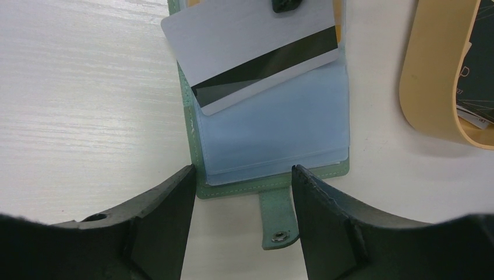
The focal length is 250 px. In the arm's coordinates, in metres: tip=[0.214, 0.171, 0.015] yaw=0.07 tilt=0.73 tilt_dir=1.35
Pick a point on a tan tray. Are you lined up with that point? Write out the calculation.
Tan tray: at (445, 17)
Where the gripper would land if lowered vertically: (241, 167)
Error right in the image: about 0.113 m
Error up in the image: about 0.086 m
Image right, in the arm's axes = (cos(yaw), sin(yaw)) = (cos(0.07), sin(0.07)) = (0.998, 0.070)
Image up, in the arm's axes = (-sin(yaw), cos(yaw)) = (-0.070, 0.998)
Move = error right * image right + error up * image up = 0.113 * (0.998, 0.070) + 0.086 * (-0.070, 0.998) = (0.107, 0.094) m
New position = tip + move = (0.214, 0.171) + (0.107, 0.094) = (0.321, 0.265) m
Distance to move = sqrt(0.107^2 + 0.094^2) = 0.142 m
Lined up (within 0.02 m)? 0.142 >= 0.02, so no
